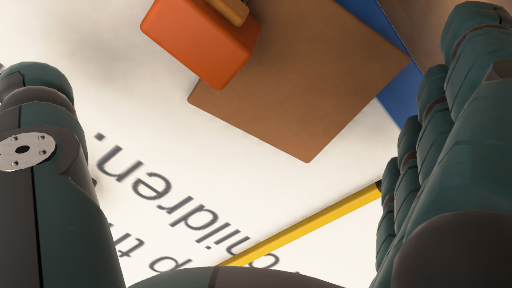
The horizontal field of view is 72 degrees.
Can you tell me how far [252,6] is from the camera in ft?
0.587

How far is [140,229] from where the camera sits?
0.299m

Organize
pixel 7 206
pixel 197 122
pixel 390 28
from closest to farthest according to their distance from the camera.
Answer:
1. pixel 7 206
2. pixel 390 28
3. pixel 197 122

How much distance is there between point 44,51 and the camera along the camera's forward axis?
0.199 meters

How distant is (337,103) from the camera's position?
21.5 centimetres

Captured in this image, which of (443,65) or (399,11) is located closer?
(443,65)

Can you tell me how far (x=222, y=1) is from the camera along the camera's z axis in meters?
0.148

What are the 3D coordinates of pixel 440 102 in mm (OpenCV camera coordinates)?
(74, -17, 142)

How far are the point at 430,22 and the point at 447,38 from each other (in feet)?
0.205

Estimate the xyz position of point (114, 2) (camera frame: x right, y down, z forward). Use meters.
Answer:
(-0.073, -0.073, 0.182)

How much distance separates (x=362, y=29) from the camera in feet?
0.612

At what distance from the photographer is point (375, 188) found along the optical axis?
10.22 inches

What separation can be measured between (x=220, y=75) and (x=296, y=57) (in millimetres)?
60

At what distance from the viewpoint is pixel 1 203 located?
94 millimetres

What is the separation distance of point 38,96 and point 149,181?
132 mm

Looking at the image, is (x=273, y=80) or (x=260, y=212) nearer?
(x=273, y=80)

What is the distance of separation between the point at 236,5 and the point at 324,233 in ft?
0.698

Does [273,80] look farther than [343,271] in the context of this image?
No

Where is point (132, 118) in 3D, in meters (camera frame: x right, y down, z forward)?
(-0.079, -0.016, 0.227)

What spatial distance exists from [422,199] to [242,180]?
7.96 inches

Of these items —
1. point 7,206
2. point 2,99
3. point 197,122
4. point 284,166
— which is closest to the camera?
point 7,206

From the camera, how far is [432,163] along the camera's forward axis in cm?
12.1

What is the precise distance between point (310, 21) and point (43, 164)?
13.9 centimetres
